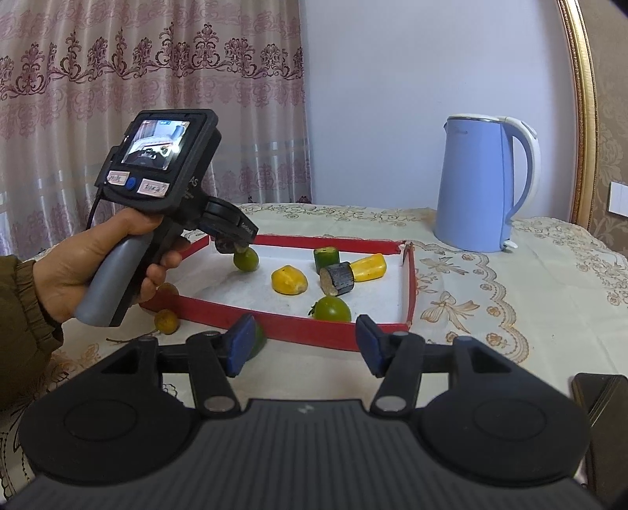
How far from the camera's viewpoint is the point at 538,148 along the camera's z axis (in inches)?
12.81

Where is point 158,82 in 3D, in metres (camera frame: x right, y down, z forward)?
(-0.556, -0.630, 0.884)

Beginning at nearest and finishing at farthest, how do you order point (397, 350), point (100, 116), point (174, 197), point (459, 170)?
point (397, 350) → point (174, 197) → point (459, 170) → point (100, 116)

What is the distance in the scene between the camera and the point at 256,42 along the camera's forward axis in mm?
1166

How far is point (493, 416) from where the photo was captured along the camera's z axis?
0.045 metres

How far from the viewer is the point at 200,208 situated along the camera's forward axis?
0.233 m

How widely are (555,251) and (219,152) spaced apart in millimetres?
1202

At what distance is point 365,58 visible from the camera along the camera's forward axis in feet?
3.666

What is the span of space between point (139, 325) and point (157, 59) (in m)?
1.058

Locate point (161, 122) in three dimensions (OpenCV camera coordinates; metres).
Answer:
(-0.113, -0.100, 0.197)

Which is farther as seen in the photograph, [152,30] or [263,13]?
[263,13]

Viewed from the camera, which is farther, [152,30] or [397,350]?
[152,30]

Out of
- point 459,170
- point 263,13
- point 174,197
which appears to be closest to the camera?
point 174,197

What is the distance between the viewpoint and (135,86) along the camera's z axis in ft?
2.900

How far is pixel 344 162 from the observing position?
54.19 inches

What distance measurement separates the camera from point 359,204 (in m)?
1.395

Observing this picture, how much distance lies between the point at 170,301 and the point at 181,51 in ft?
3.868

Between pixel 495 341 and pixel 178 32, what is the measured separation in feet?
4.568

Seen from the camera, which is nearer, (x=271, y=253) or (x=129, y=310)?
(x=129, y=310)

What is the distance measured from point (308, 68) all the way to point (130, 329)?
1458mm

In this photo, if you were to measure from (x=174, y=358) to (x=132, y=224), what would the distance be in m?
0.146

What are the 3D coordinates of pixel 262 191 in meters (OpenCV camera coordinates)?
(-0.206, -0.280, 1.413)

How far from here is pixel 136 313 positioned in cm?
31.1
